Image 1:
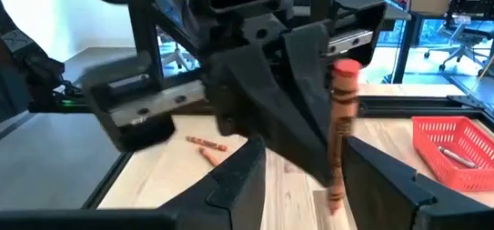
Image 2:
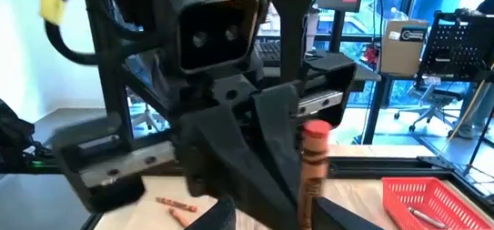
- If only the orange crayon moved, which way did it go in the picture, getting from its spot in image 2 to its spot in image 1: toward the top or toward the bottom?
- toward the top
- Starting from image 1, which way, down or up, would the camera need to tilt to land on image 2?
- up
